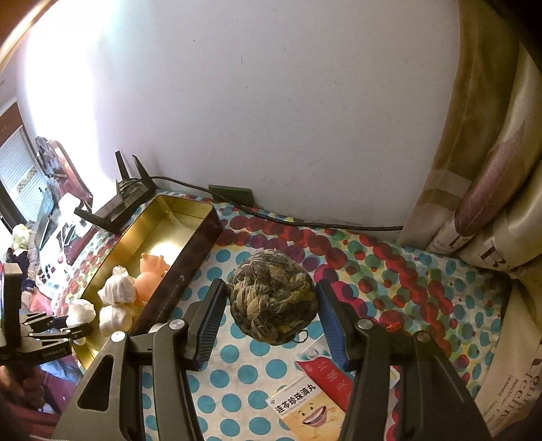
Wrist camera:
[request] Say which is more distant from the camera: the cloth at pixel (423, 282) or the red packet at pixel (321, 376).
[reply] the cloth
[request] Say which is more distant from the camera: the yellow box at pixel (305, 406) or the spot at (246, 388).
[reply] the spot at (246, 388)
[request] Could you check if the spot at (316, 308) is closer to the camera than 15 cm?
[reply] yes
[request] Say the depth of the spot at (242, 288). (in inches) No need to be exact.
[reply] 4 in
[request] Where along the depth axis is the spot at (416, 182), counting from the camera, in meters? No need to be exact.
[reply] 0.21 m
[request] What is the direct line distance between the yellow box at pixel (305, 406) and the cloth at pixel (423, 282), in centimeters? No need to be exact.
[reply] 22 cm
